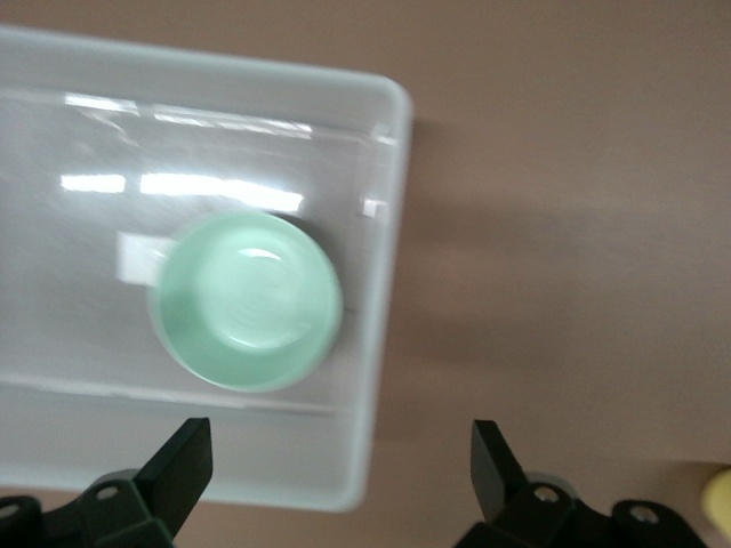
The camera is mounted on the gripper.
- What depth does the camera see the bowl seen at column 247, row 300 at, in inches?
- Depth: 13.1 inches.
- Depth of the spot at pixel column 449, row 472 from the viewer, in inches?
- It's 14.4 inches away.
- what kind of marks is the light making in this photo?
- there are bright white streaks of glare on the bottom of the see-through bin.
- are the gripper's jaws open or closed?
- the jaws are open, with a wide gap between them.
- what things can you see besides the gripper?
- a clear plastic bin, a mint green bowl, and part of something yellow
- Depth of the spot at pixel column 479, row 509 from the viewer, in inches?
- Maybe 14.6 inches.
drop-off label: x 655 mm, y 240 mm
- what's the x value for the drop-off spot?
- 655 mm
